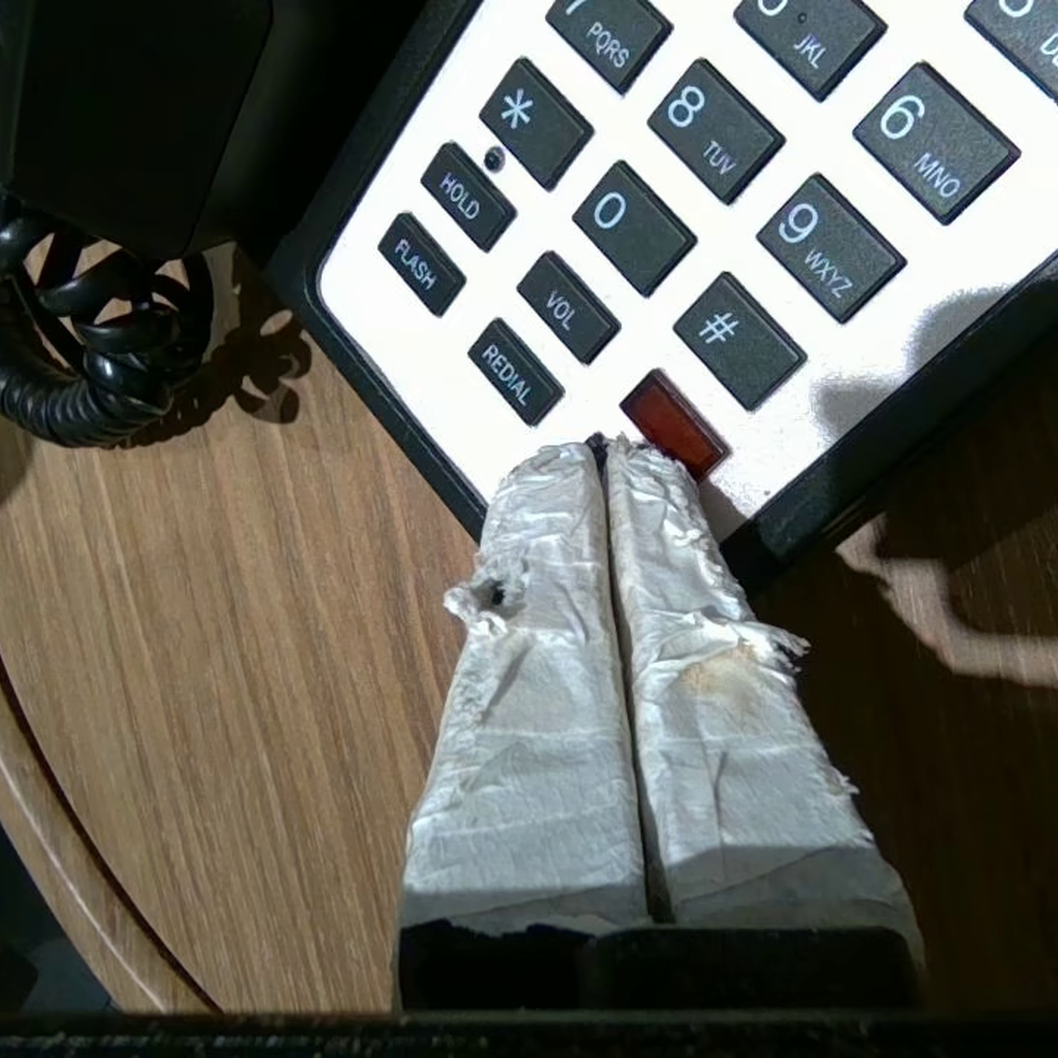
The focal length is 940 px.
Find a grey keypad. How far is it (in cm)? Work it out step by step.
Position in the image: (927, 134)
Opposite edges: (886, 93), (982, 188)
Span in pixels = sqrt((982 - 886)^2 + (188 - 93)^2) = 135 px
Real span ≈ 1.5 cm
Depth = focal length * real span / span in pixels = 940 * 1.5 / 135 = 10.4 cm
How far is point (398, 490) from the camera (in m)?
0.183
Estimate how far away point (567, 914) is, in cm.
6.7
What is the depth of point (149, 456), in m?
0.211
